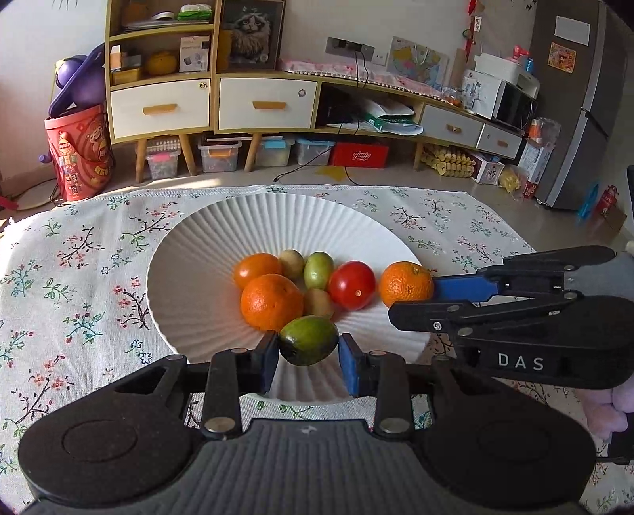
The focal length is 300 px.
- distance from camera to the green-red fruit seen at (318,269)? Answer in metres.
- 0.227 metres
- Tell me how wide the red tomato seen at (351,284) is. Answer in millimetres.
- 35 millimetres
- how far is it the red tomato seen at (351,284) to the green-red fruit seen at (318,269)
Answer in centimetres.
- 3.5 centimetres
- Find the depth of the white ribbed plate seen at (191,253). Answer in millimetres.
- 217 millimetres
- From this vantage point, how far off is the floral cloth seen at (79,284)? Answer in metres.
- 0.204 metres
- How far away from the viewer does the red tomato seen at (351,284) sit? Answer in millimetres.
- 203 millimetres
